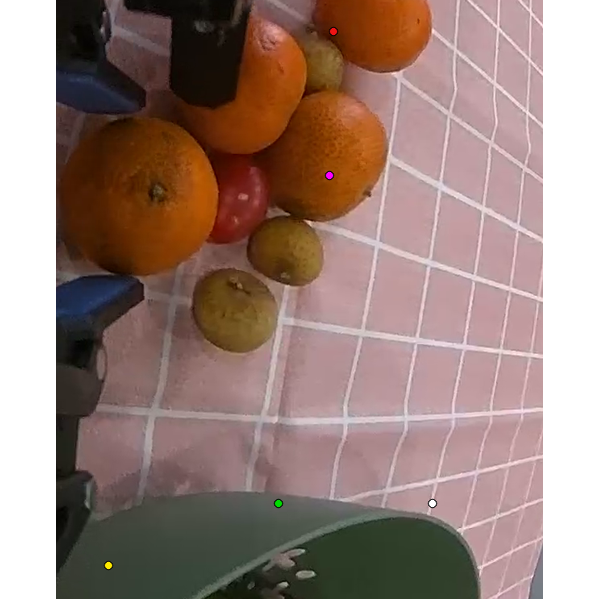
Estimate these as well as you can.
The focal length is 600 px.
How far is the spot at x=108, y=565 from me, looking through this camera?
13.1cm
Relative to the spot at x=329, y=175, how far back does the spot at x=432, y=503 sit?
13.3cm
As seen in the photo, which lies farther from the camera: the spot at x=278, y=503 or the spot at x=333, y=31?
the spot at x=333, y=31
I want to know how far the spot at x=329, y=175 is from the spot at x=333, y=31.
6.2cm
